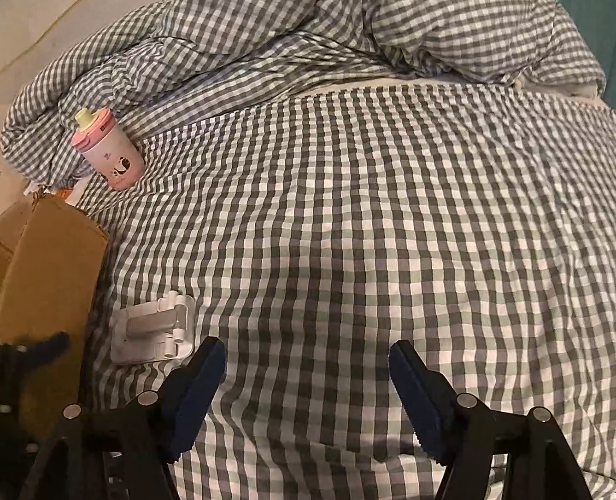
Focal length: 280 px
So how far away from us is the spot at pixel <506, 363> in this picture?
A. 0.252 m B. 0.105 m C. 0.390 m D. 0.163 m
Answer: D. 0.163 m
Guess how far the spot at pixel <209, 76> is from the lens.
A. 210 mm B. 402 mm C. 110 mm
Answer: B. 402 mm
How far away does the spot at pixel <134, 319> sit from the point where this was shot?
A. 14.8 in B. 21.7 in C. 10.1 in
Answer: C. 10.1 in
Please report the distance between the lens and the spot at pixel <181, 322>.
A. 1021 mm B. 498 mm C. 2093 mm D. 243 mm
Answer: D. 243 mm
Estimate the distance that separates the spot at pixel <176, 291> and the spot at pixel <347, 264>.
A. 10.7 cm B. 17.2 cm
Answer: B. 17.2 cm
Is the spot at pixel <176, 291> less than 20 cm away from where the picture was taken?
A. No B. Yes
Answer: A. No
